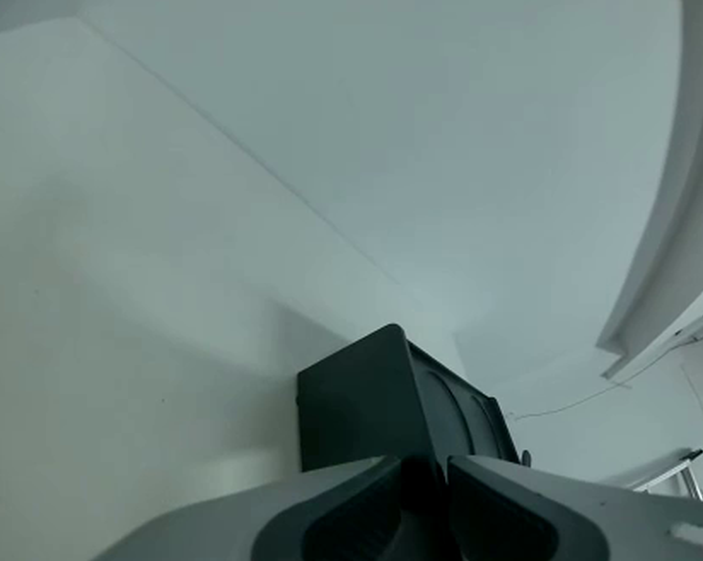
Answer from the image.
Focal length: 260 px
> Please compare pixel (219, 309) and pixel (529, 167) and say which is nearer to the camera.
pixel (219, 309)
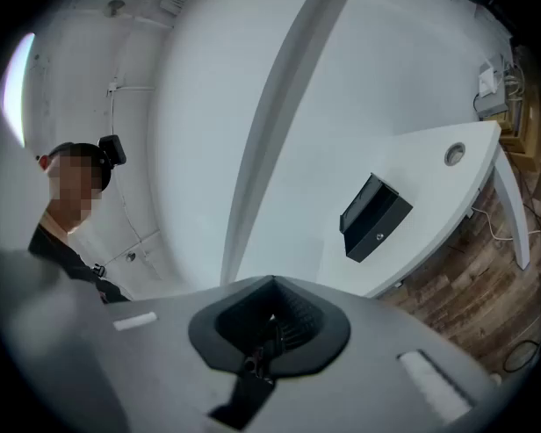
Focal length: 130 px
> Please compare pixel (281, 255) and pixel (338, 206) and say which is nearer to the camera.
pixel (338, 206)
